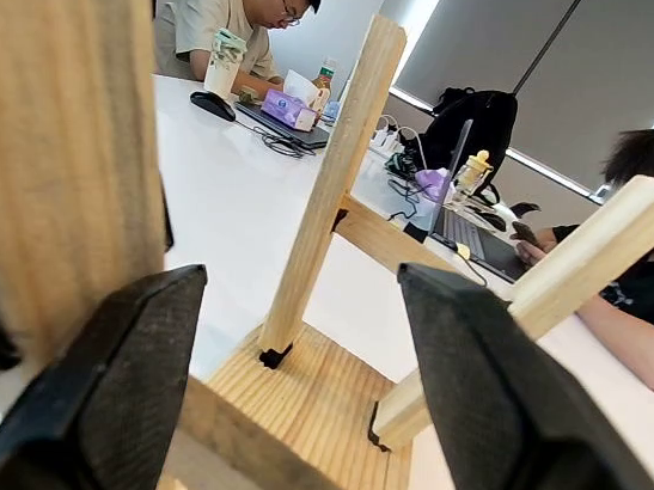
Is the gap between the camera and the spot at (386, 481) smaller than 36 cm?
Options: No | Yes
Yes
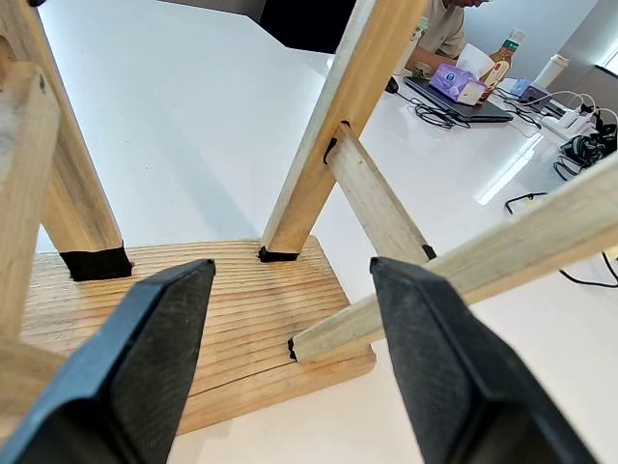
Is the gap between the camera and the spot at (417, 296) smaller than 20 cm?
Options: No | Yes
Yes
